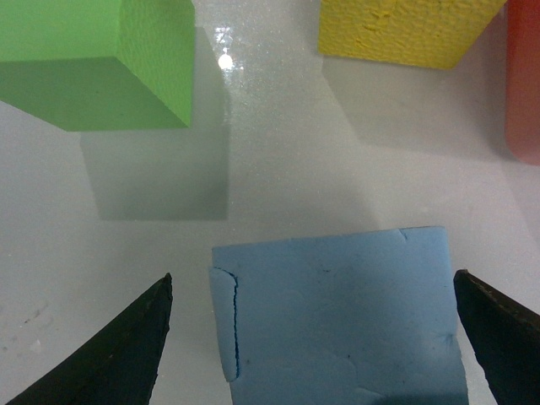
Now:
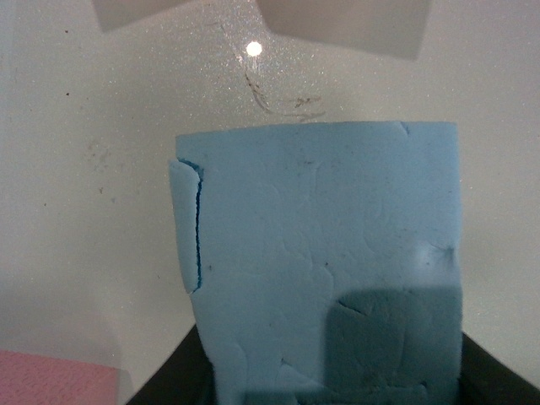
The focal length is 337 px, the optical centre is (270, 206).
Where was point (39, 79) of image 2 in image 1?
out of view
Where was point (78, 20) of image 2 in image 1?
out of view
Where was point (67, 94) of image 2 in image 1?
out of view
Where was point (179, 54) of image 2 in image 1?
out of view
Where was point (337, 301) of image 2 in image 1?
moved
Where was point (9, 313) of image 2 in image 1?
out of view
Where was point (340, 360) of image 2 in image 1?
out of view
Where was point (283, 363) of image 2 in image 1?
out of view
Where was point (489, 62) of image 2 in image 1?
out of view
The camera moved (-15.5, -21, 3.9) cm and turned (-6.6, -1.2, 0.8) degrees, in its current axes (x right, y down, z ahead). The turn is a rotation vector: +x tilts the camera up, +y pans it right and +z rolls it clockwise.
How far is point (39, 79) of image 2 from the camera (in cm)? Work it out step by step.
Match in image 1: out of view, so can't triangulate
Estimated depth ≈ 15.4 cm
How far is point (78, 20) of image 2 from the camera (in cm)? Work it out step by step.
Match in image 1: out of view, so can't triangulate
Estimated depth ≈ 15.2 cm
